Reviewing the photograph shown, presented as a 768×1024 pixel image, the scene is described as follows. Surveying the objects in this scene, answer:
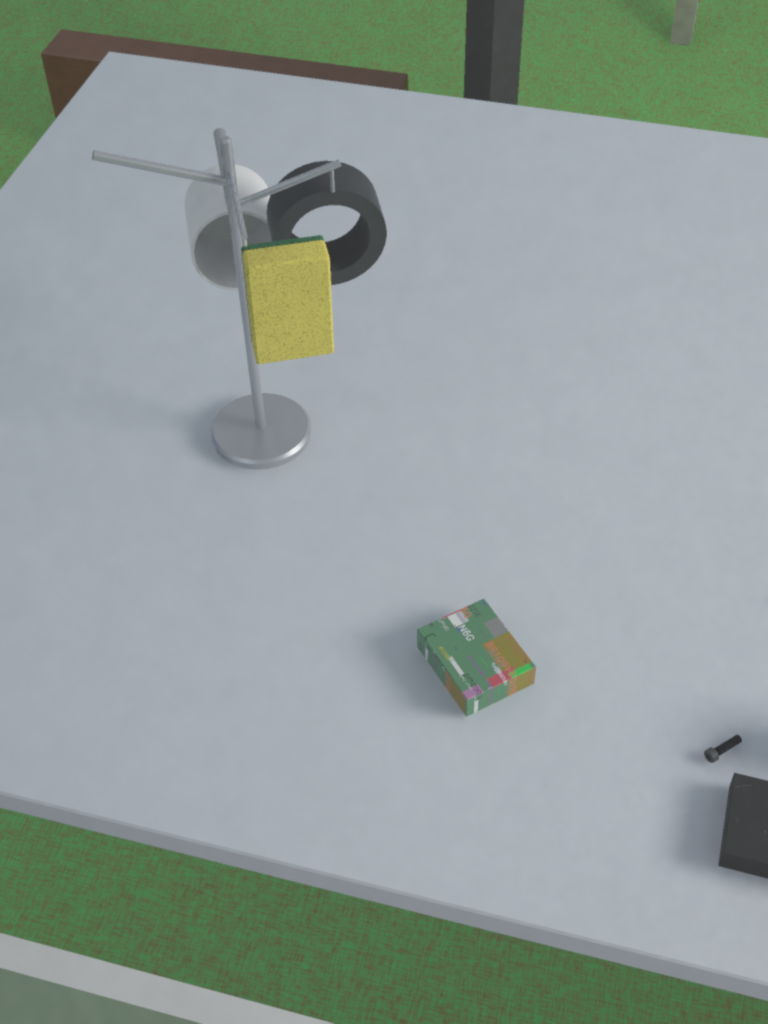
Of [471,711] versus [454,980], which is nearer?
[471,711]

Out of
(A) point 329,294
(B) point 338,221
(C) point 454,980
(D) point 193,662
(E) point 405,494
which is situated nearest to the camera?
(A) point 329,294

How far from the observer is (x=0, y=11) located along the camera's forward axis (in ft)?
12.89

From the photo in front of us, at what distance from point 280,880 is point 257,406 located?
994 mm

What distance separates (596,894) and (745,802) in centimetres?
14.5

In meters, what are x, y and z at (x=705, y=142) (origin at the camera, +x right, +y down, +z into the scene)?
(0.427, -0.491, 1.744)

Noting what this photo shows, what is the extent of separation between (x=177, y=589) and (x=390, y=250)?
0.56 m

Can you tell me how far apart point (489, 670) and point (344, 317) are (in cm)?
53.3

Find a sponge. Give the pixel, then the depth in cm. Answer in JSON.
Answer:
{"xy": [289, 298], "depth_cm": 108.2}

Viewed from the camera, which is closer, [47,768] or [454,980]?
[47,768]

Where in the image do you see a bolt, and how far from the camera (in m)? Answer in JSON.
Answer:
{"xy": [721, 749], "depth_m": 1.122}

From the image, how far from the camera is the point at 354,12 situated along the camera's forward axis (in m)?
3.89

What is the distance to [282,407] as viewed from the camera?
140.2cm

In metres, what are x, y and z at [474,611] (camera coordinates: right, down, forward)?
(0.083, 0.091, 1.200)

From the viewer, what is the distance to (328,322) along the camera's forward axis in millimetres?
1110

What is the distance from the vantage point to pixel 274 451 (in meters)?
1.36

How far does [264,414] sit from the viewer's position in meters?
1.40

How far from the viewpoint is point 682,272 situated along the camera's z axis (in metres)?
1.56

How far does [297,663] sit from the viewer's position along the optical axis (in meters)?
1.20
